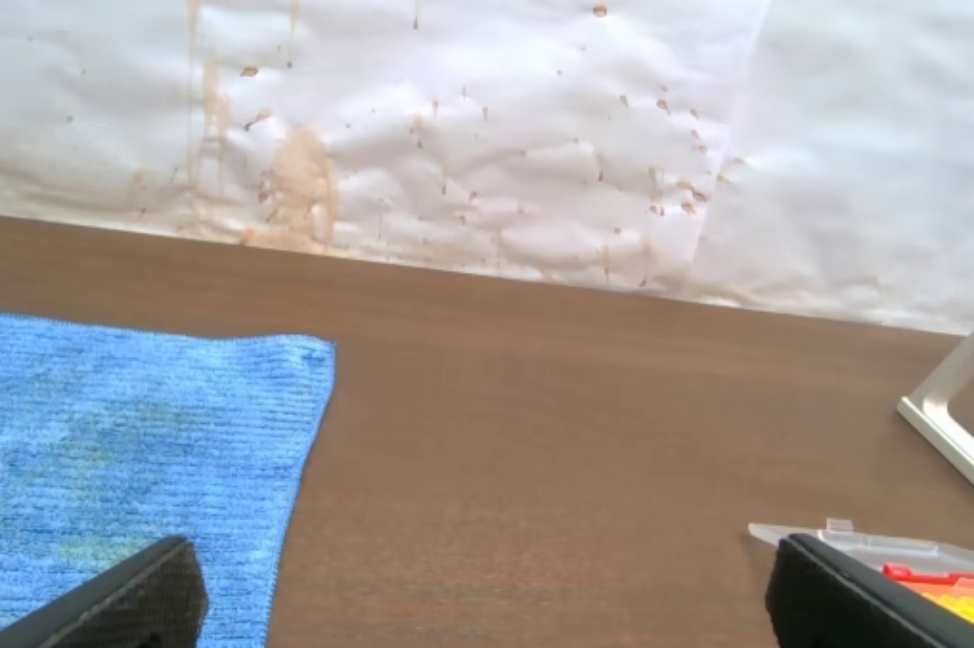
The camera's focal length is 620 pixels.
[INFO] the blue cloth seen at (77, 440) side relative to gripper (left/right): left
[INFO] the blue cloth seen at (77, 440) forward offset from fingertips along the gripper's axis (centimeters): 19.0
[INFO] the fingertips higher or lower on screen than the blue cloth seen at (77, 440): lower
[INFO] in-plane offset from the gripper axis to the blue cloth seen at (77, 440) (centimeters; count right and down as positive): (-22.5, 12.0)
